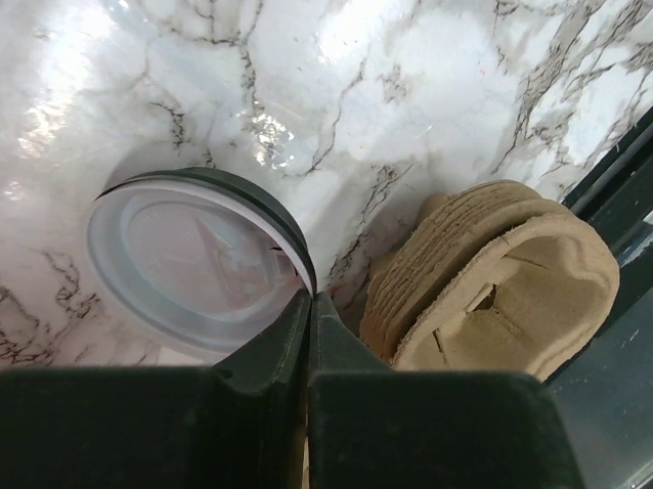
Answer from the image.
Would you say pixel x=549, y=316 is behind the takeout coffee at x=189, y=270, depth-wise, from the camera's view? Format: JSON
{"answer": true}
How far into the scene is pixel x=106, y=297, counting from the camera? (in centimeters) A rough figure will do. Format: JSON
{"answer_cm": 17}
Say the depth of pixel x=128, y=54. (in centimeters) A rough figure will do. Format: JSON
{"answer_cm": 14}
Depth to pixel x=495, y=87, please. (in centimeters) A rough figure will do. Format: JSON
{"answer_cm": 20}
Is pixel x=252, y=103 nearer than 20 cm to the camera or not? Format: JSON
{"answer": true}
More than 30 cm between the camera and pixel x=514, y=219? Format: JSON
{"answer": false}
